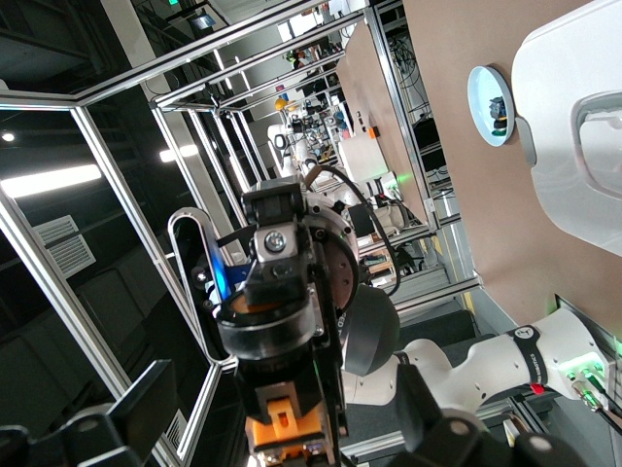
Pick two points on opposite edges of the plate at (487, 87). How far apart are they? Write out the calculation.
Real size ~ 17.9 cm
Edge pixels: (481, 66), (501, 144)
Size in pixels = sqrt((501 - 481)**2 + (144 - 66)**2) = 81 px
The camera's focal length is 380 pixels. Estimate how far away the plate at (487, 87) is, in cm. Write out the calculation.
Distance from the camera = focal length * real size / size in pixels = 380 * 17.9 / 81 = 84.0 cm
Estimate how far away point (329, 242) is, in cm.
29.9
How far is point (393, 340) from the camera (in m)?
0.414
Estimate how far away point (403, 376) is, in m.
0.136
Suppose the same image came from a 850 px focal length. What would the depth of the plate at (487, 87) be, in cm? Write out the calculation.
Distance from the camera = focal length * real size / size in pixels = 850 * 17.9 / 81 = 187.8 cm
